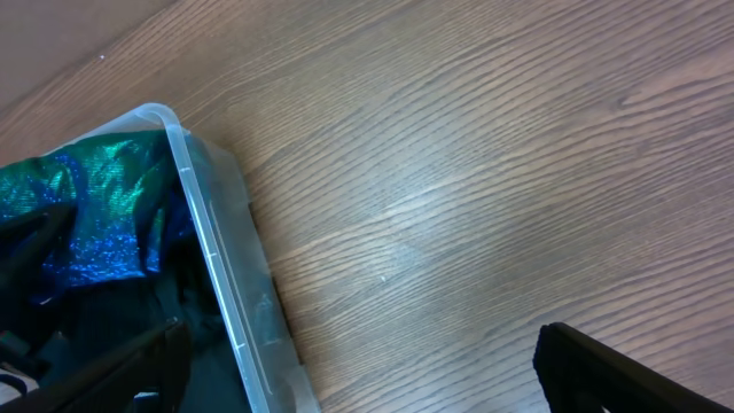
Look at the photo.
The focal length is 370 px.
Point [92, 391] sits 6.2 cm from the camera.
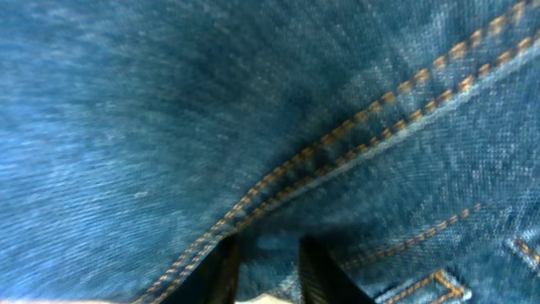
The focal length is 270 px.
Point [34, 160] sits 7.1 cm from the camera.
